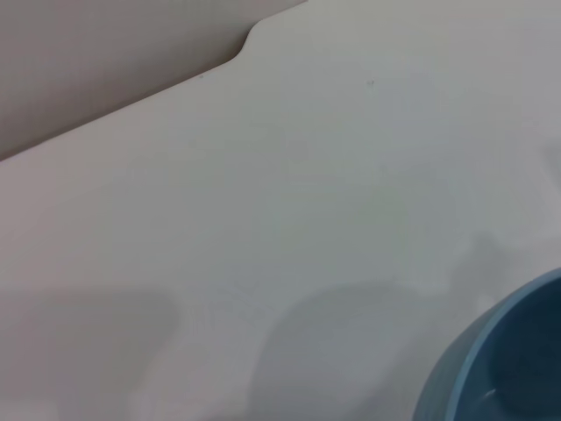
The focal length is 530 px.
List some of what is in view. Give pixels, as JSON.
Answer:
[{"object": "blue bowl", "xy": [491, 367]}]

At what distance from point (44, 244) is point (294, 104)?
0.663 feet

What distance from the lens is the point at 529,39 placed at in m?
0.531

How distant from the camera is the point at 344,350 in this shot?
0.303 meters

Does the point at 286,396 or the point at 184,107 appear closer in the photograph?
the point at 286,396

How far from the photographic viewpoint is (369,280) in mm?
332

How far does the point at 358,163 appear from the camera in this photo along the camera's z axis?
0.383 m

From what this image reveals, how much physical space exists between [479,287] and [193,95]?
23.5 centimetres

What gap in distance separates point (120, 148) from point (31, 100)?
0.059 meters

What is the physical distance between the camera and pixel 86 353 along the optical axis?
0.892 feet

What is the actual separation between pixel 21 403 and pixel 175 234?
0.386 feet

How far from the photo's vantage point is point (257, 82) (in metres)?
0.405

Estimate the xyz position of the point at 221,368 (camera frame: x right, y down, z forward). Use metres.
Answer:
(-0.028, 0.082, 0.282)

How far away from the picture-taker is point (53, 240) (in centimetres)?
30.0

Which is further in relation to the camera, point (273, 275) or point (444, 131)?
point (444, 131)

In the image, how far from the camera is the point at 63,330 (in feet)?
0.903

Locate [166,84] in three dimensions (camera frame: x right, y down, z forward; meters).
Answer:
(-0.084, -0.099, 0.413)
